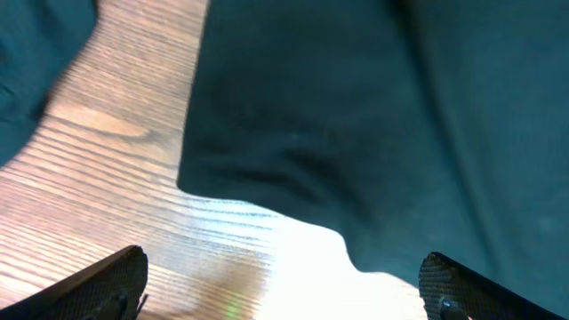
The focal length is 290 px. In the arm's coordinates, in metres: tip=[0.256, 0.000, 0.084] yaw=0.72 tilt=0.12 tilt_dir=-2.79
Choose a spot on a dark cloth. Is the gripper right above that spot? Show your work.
Dark cloth: pixel (378, 124)
Spot straight below the gripper: (301, 153)
Error right in the image: about 0.044 m
Error up in the image: about 0.021 m
Image right, in the arm's axes = (cos(yaw), sin(yaw)) = (cos(0.72), sin(0.72)) = (0.752, 0.659)
Image up, in the arm's axes = (-sin(yaw), cos(yaw)) = (-0.659, 0.752)
Move = error right * image right + error up * image up = 0.044 * (0.752, 0.659) + 0.021 * (-0.659, 0.752) = (0.019, 0.045) m
Target = tip + move = (0.256, 0.000) + (0.019, 0.045) = (0.275, 0.045) m
Length of the move = sqrt(0.019^2 + 0.045^2) = 0.049 m
Lined up (within 0.02 m)? 0.049 >= 0.02, so no
